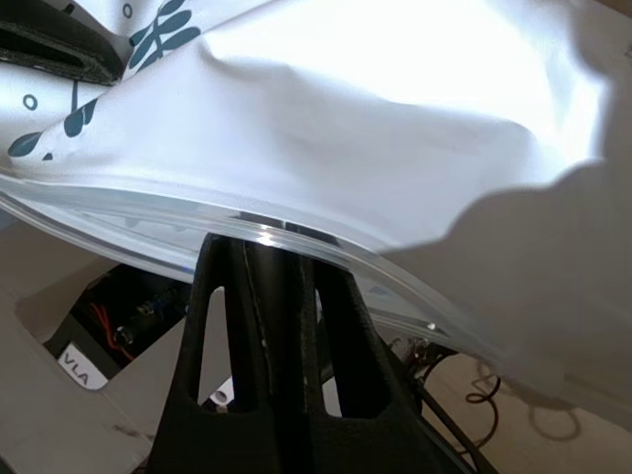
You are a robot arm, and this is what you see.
Q1. nearer the camera? pixel (30, 367) or pixel (179, 137)
A1. Pixel (179, 137) is closest.

Q2. what depth is pixel (70, 160) at
No need to be exact.
A2. I'd say 138 mm.

Q3. Is pixel (34, 253) further away from the camera than pixel (21, 176)? Return a boolean.
A3. true

Q4. Tell me how far into the scene pixel (194, 25) sits, measured from the camera. No need to be exact.
A4. It's roughly 162 mm from the lens.

Q5. What is the direct line distance between pixel (528, 436) and pixel (21, 176)? No need to be exact.
A5. Straight line: 1165 mm.

